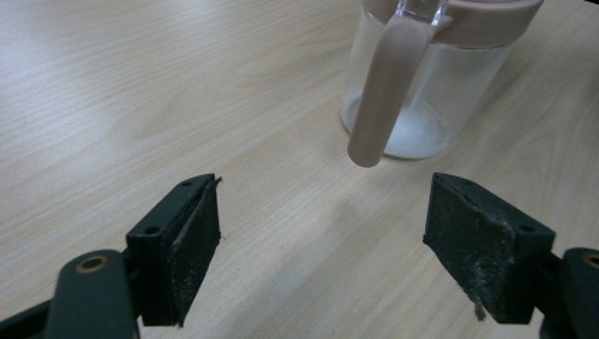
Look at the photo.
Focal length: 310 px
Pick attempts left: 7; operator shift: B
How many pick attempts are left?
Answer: 7 attempts
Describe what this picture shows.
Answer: A clear container with a beige lid and handle stands on a light wood-grain surface, with two dark gripper fingers open in front of it.
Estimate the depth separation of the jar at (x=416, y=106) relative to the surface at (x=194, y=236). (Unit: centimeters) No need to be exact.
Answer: Roughly 8 cm.
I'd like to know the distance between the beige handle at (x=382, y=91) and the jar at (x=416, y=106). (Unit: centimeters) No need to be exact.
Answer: Close to 4 cm.
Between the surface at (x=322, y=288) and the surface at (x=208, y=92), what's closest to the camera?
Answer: The surface at (x=322, y=288) is closer to the camera.
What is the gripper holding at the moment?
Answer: Nothing
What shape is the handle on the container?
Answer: It is a long, straight bar with a rounded end.
